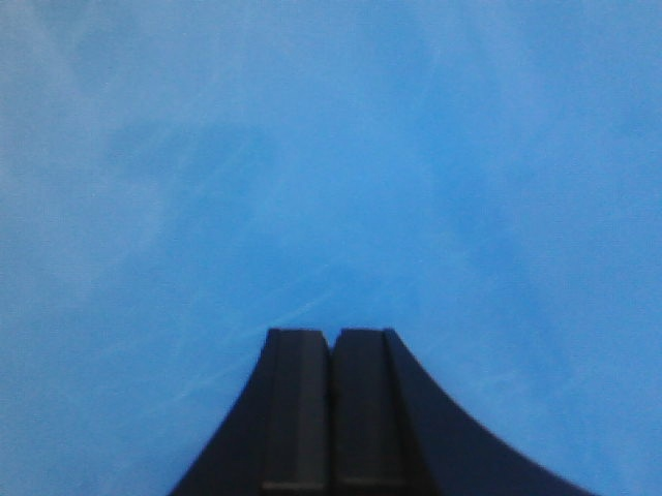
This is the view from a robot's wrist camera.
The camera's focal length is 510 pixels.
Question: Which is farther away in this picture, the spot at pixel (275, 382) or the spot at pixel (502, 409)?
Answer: the spot at pixel (502, 409)

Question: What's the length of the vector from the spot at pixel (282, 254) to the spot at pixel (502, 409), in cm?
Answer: roughly 10 cm

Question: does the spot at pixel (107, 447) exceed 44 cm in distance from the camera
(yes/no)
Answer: no

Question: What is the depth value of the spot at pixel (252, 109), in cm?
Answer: roughly 18 cm

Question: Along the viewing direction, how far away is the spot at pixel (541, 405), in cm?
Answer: roughly 19 cm

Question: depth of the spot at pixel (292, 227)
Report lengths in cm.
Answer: roughly 18 cm

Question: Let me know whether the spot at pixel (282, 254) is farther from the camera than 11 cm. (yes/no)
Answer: yes

